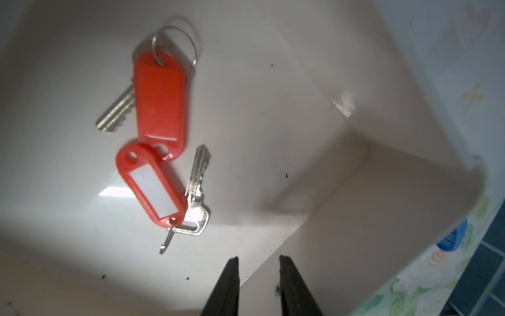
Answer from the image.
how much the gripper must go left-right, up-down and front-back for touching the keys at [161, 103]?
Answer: Looks like 51 millimeters to the left, 72 millimeters up and 34 millimeters forward.
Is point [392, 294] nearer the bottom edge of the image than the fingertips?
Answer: Yes.
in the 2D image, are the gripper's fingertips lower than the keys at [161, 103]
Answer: Yes.
